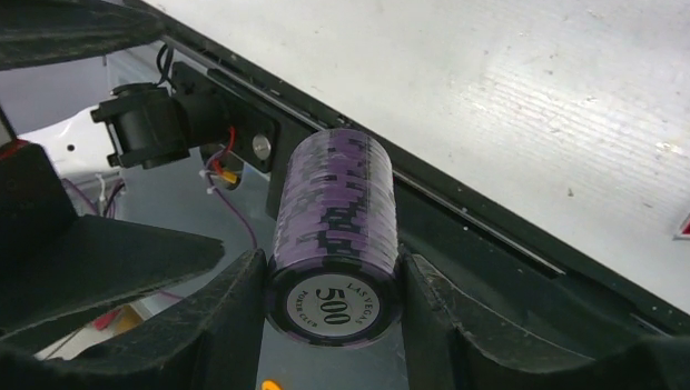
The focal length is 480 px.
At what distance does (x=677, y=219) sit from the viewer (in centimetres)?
32.0

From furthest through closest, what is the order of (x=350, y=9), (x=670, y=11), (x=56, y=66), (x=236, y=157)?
(x=56, y=66)
(x=236, y=157)
(x=350, y=9)
(x=670, y=11)

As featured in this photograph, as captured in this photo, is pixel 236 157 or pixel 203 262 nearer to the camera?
pixel 203 262

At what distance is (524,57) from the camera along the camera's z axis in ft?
1.162

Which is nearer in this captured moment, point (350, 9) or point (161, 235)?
point (161, 235)

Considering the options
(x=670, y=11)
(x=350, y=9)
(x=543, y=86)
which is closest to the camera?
(x=670, y=11)

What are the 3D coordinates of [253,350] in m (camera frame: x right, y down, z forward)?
(-0.023, 0.040, 0.122)

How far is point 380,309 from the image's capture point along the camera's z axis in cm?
13.2

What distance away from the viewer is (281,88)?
0.529 metres

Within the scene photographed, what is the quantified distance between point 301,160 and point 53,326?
0.104 m

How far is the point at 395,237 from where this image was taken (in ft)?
0.468

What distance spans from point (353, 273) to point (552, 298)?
32.5 centimetres

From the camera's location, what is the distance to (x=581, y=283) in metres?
0.381

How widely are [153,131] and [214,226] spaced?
239 millimetres

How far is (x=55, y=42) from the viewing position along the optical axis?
0.121 m

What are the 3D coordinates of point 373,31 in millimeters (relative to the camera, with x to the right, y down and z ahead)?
(25, -146, 431)

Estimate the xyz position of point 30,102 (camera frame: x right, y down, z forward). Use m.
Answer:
(-0.463, -0.136, 0.702)

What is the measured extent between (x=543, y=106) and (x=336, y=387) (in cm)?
44.4

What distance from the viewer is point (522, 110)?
366 mm

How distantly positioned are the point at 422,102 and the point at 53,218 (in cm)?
30.4

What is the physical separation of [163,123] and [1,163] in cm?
33.3

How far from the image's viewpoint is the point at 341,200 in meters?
0.142

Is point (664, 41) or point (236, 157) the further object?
point (236, 157)
